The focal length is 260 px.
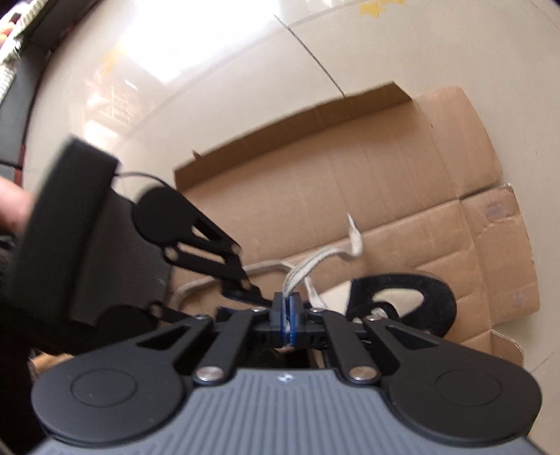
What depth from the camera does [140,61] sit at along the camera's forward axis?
0.40m

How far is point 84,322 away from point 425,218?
304 millimetres

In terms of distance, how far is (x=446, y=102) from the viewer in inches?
9.09

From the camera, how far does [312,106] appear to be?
25.8 centimetres

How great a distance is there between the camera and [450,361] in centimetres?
5.3

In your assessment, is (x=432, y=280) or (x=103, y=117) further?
(x=103, y=117)

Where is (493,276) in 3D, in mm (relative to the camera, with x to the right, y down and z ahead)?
(220, 45, 213)

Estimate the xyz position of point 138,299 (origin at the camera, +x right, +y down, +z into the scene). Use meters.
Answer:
(-0.094, 0.040, 0.140)

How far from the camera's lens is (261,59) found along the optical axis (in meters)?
0.32

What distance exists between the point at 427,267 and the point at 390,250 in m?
0.04

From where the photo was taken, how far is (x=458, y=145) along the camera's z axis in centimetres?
23.0

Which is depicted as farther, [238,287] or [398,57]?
[398,57]

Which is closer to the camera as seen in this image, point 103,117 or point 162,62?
point 162,62

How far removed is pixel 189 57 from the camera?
0.36 meters

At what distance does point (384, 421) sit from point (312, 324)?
6.2 centimetres

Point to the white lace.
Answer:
(325, 257)

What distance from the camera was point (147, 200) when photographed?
155mm

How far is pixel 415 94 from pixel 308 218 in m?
0.21
